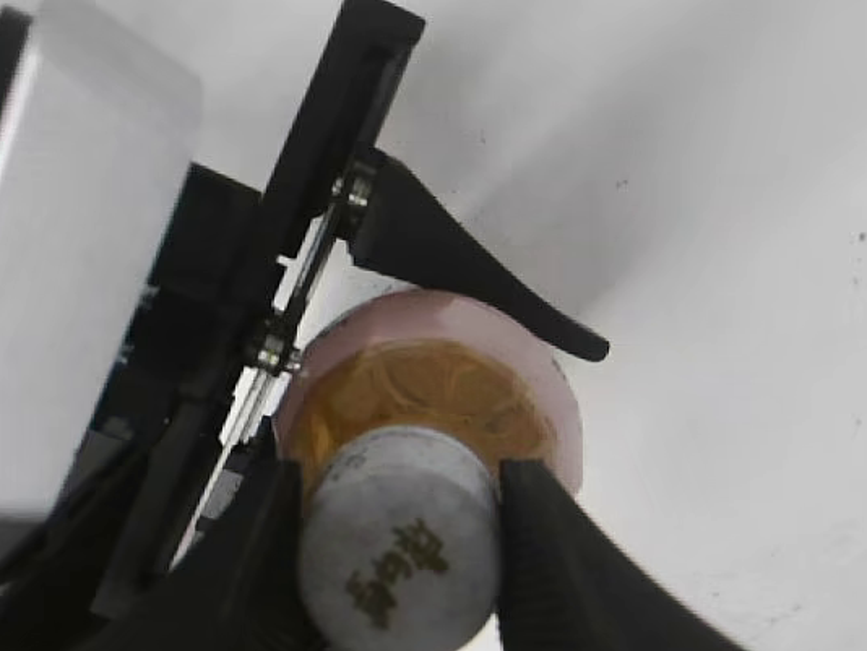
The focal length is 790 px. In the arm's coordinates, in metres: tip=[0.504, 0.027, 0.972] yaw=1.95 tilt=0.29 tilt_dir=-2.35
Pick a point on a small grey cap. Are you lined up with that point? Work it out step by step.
Small grey cap: pixel (398, 543)
Where the gripper would land: (403, 524)
Error right in the picture ≈ 0.001 m
Error up in the picture ≈ 0.004 m
Picture right, in the arm's axes = (cos(yaw), sin(yaw)) = (cos(1.95), sin(1.95)) = (-0.370, 0.929)
Picture up, in the arm's axes = (-sin(yaw), cos(yaw)) = (-0.929, -0.370)
Move = error right · picture right + error up · picture up = 0.001 · (-0.370, 0.929) + 0.004 · (-0.929, -0.370) = (-0.004, -0.001) m
Target = tip + move = (0.504, 0.027) + (-0.004, -0.001) = (0.500, 0.026) m
Distance to move = √((-0.004)² + (-0.001)²) = 0.004 m
Lined up (within 0.02 m)? 0.004 < 0.02, so yes
